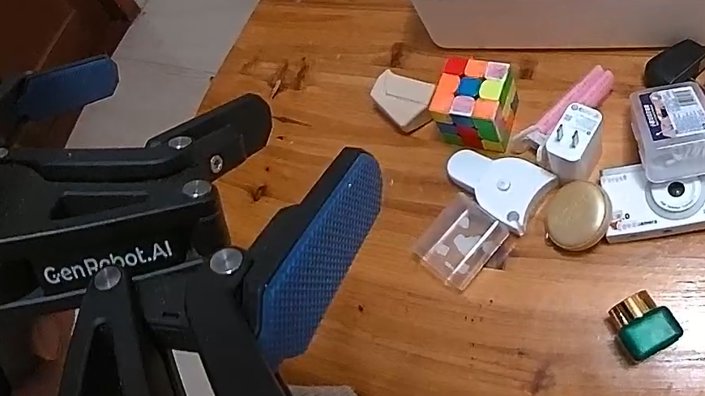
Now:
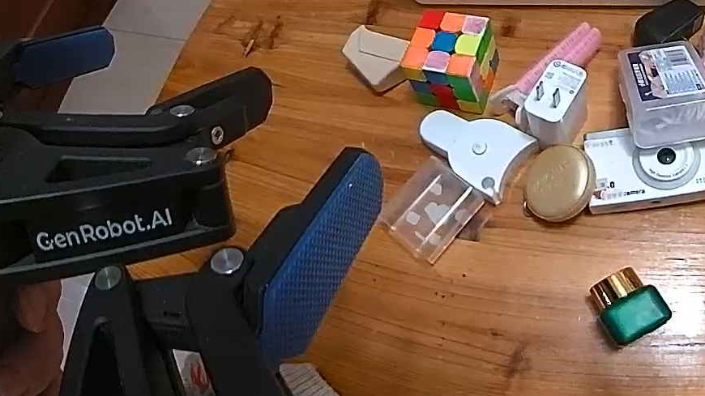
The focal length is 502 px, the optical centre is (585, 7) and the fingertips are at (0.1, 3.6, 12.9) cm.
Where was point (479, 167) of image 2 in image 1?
[504, 202]
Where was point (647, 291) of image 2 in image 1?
[661, 311]
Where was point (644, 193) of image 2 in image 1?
[656, 223]
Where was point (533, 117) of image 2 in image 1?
[553, 156]
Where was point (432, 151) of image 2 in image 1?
[459, 187]
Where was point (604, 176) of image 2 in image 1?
[619, 208]
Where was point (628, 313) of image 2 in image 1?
[644, 331]
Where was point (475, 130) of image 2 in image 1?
[499, 168]
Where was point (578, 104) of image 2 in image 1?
[594, 143]
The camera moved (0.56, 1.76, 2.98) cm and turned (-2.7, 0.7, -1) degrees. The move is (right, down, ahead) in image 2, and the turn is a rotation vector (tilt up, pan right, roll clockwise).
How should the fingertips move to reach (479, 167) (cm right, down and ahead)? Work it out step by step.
Match in image 1: (504, 202)
Lens distortion: small
Corrected for the turn = (504, 202) rotated by (2.7, -0.7, 1) degrees = (496, 174)
Parallax in x = 496 - 479 = 17 px
Pixels from centre = 496 - 585 = -89 px
Depth = (focal length * move right - pixels from centre * move ahead) / parallax = (502 * 0.56 - (-89) * 2.98) / 17 = (281.12 - (-265.22)) / 17 = 546.34 / 17 = 32.1 cm
Right of the camera ≈ -7.2 cm
Down from the camera ≈ 10.7 cm
From the fingertips = (right, down, depth) - fingertips = (-7.2, 10.7, 32.1) - (0.1, 3.6, 12.9) = (-7.3, 7.1, 19.2) cm
Would the fingertips close on that exact spot? no
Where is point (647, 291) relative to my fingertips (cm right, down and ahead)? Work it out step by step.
Match in image 1: (661, 311)
Lens distortion: too large to triangulate
Depth by eye ≈ 25.2 cm
Right of the camera ≈ 3.5 cm
Down from the camera ≈ 16.2 cm
From the fingertips = (right, down, depth) - fingertips = (3.5, 16.2, 25.2) - (0.1, 3.6, 12.9) = (3.4, 12.6, 12.3) cm
Would the fingertips close on that exact spot? no
